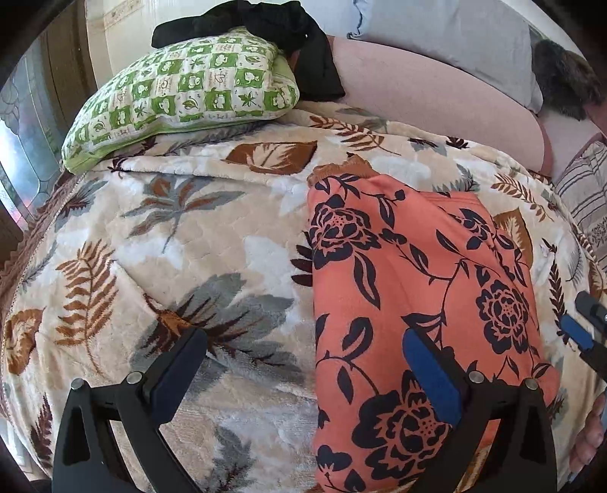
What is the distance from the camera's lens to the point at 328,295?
0.146 m

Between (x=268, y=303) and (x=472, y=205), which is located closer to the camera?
(x=268, y=303)

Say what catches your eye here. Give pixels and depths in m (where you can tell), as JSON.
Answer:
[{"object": "green patterned pillow", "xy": [183, 95], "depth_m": 0.265}, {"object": "black garment", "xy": [274, 27]}, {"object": "leaf-pattern blanket", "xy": [183, 266], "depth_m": 0.207}, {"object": "pink bolster", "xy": [425, 103], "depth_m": 0.358}, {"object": "striped cushion", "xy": [585, 201]}, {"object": "grey pillow", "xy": [448, 38]}]

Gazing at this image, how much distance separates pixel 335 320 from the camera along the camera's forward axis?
0.440ft

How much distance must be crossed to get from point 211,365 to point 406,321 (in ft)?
0.474

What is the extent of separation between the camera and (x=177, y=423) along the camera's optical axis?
0.123 metres

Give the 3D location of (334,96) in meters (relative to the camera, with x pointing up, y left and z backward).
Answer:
(0.320, -0.062, -0.370)

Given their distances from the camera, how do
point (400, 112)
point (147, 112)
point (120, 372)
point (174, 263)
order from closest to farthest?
point (120, 372) < point (174, 263) < point (147, 112) < point (400, 112)

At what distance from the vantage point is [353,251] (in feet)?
0.511

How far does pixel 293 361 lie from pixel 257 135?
0.357m

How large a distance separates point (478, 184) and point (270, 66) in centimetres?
40.6

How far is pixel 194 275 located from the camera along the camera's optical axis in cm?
20.2

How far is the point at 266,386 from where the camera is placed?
5.86 inches

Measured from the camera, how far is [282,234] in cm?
23.6

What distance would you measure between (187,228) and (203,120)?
8.55 inches

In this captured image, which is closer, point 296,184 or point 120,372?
point 120,372

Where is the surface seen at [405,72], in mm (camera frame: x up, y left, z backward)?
(398, -217, -335)

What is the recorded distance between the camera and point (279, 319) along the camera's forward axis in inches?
7.29
